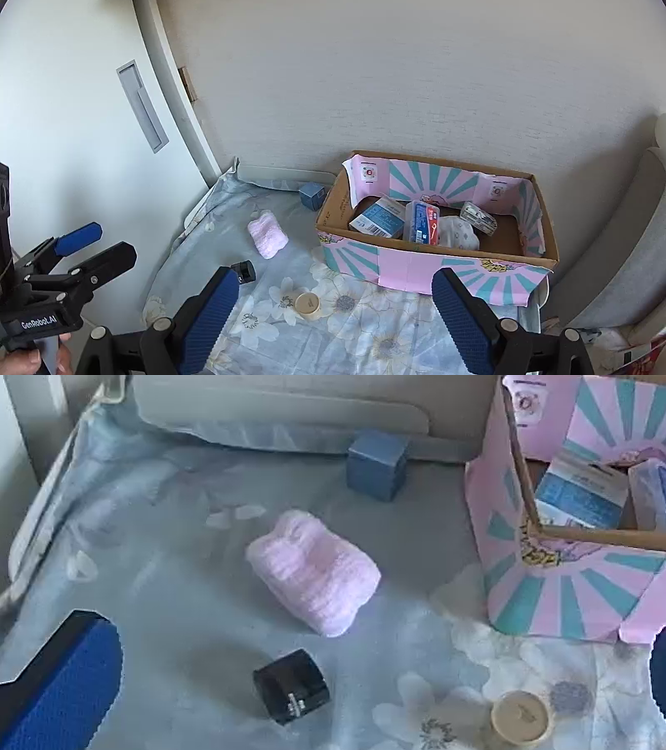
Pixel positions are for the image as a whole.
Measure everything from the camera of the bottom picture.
1. Would a 0.094 meters slot accommodate the blue cube near column 378, row 463 widthwise? Return a boolean.
True
2. Ignore everything else; how wide is the folded pink cloth near column 314, row 571?
I'd put it at 0.079 meters.
3. The round beige tin near column 522, row 722 or the blue cube near column 378, row 463: which one is nearer the camera?
The closer one is the round beige tin.
